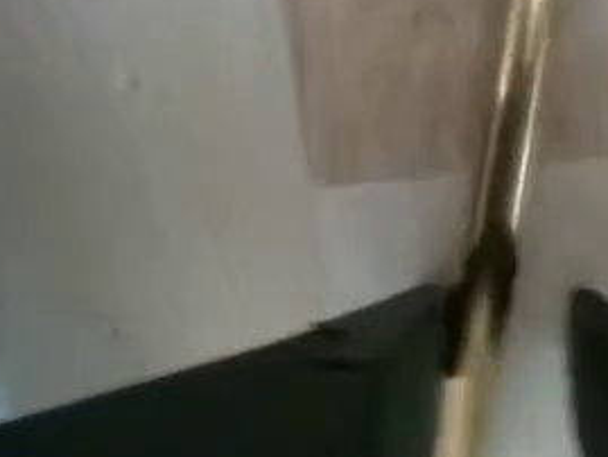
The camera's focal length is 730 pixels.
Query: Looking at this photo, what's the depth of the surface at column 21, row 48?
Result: 8.3 cm.
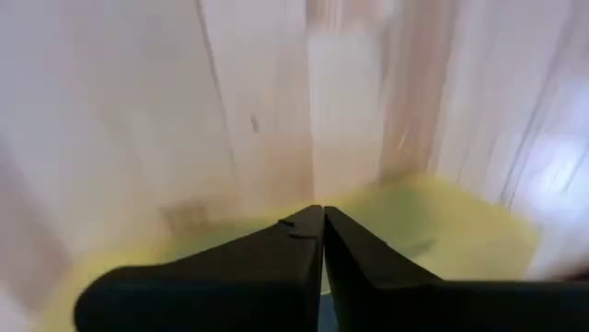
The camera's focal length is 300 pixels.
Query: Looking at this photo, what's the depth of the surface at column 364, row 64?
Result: 14.8 cm.
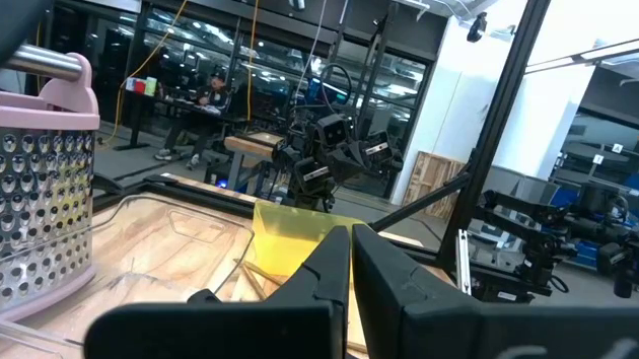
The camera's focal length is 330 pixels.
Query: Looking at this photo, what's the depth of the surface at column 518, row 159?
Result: 396.5 cm.
